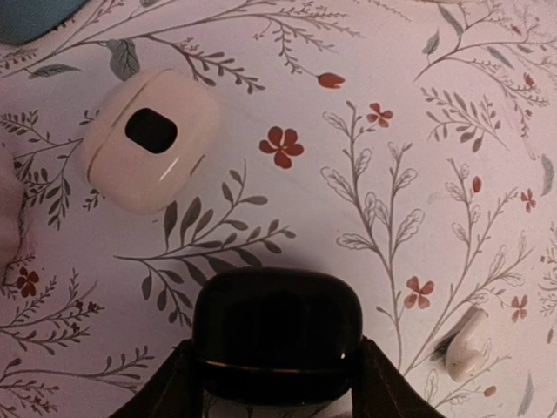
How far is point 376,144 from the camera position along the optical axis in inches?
4.57

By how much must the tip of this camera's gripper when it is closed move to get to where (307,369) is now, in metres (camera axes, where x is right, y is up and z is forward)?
(0.009, 0.004, -0.017)

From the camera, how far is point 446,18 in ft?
0.452

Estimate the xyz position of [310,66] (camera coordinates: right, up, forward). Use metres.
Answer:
(0.015, 0.062, 0.123)

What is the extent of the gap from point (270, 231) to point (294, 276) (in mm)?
25

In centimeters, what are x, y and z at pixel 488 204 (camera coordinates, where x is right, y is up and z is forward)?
(9.8, 0.0, 11.3)

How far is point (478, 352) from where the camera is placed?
0.296ft

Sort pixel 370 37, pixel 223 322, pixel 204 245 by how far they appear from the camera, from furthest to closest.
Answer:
1. pixel 370 37
2. pixel 204 245
3. pixel 223 322

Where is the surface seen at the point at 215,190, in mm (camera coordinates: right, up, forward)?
(-23, 5, 110)

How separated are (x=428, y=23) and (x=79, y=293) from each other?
8.76 inches

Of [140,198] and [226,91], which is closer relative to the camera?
[140,198]

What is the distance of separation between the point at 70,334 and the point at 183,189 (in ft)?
0.260

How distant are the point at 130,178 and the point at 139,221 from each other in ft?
0.078

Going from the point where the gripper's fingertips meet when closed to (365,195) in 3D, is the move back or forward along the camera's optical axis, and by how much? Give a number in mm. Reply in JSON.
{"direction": "forward", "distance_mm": 18}

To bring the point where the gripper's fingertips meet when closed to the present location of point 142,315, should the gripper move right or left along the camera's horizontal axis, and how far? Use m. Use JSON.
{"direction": "left", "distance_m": 0.050}

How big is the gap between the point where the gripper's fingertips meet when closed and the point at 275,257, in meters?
0.035

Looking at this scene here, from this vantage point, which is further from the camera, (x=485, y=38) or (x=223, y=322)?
(x=485, y=38)

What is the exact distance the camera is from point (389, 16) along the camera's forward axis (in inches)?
5.27

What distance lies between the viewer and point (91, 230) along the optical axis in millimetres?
104

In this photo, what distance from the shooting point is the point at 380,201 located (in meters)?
0.111

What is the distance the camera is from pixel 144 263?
0.337 feet

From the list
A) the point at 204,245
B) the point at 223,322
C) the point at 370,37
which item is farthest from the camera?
the point at 370,37

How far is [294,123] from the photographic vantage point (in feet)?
0.383

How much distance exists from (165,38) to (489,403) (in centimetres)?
23.8

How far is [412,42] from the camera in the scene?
0.130m

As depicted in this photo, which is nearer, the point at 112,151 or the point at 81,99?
the point at 112,151

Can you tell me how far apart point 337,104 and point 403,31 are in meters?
0.067
